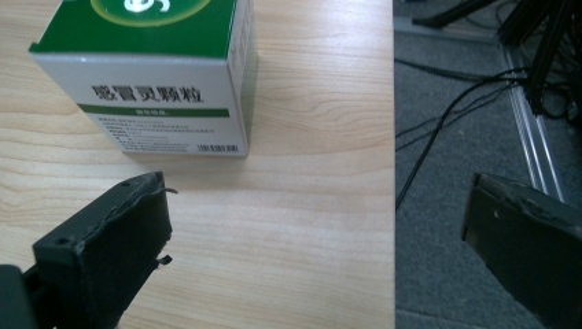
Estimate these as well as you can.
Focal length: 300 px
What's the range from the camera to the spot at (x=50, y=180)? In cm, please. No need to be exact. Format: JSON
=> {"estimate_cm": 17}
The spot at (x=92, y=135) or the spot at (x=507, y=148), which one's closer? Format: JSON
=> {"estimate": "spot at (x=92, y=135)"}
Depth to the spot at (x=240, y=81), please. In cm, please. No need to be exact. Format: JSON
=> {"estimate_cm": 14}
Where along the depth axis is the spot at (x=18, y=203), counting from the camera? In cm, please. No need to be exact. Format: JSON
=> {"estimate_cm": 16}
which is nearer, the spot at (x=310, y=136) or the spot at (x=185, y=54)
Format: JSON
=> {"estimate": "spot at (x=185, y=54)"}
Work out how far the spot at (x=50, y=180) is from the spot at (x=310, y=136). In cm, please. No need to be exact. Format: JSON
=> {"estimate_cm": 15}
